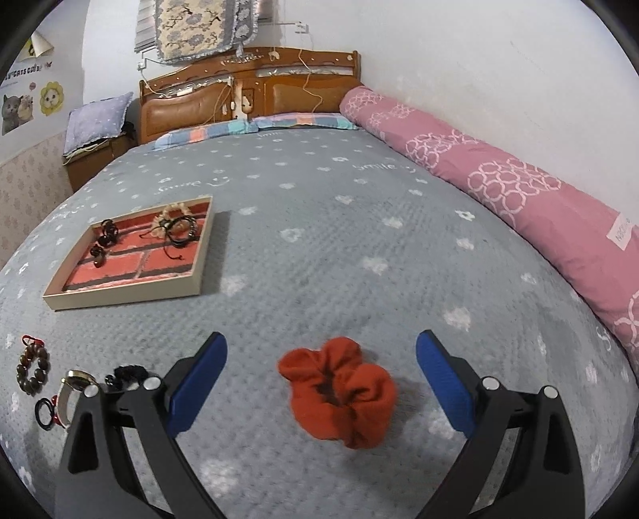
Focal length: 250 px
From where the picture was taken, the long pink bolster at pixel x=499, y=188 is about 0.455 metres away.
Comparing how far the spot at x=211, y=304 and the red scrunchie at pixel x=340, y=391 are from the camera, the farther is the spot at x=211, y=304.
The photo places the spot at x=453, y=404 at a depth of 0.072 metres.
